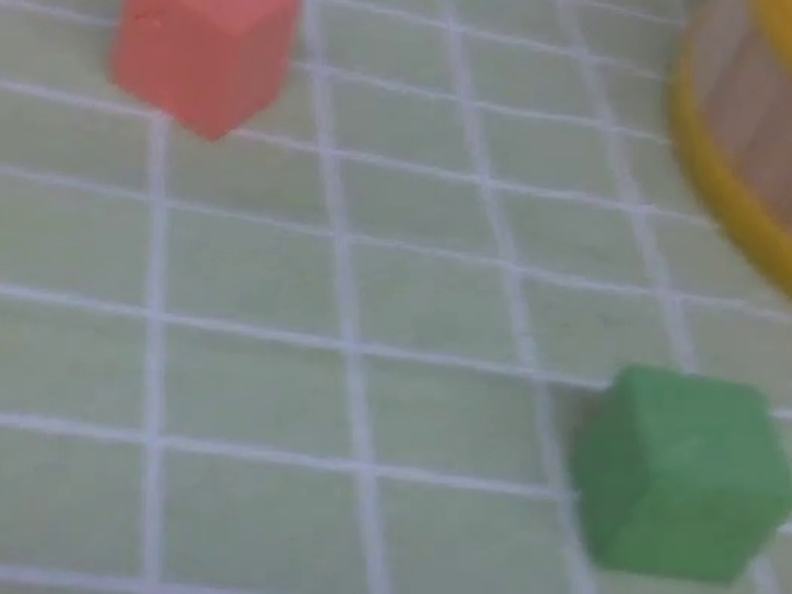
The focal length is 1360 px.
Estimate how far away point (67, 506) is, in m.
0.279
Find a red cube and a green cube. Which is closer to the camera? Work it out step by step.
Red cube: at (199, 59), depth ~ 36.0 cm
Green cube: at (683, 476), depth ~ 29.0 cm
Depths: 29.0 < 36.0
Answer: green cube
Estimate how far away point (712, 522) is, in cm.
30.0
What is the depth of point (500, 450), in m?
0.327
